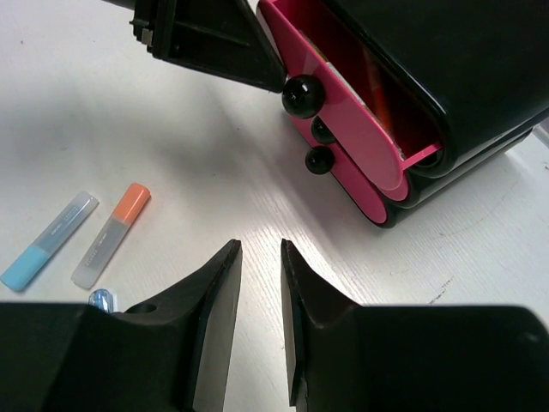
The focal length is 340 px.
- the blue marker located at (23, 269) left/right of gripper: Left
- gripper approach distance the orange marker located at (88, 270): 3.3 inches
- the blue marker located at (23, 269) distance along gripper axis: 3.2 inches
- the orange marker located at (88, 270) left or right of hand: Left
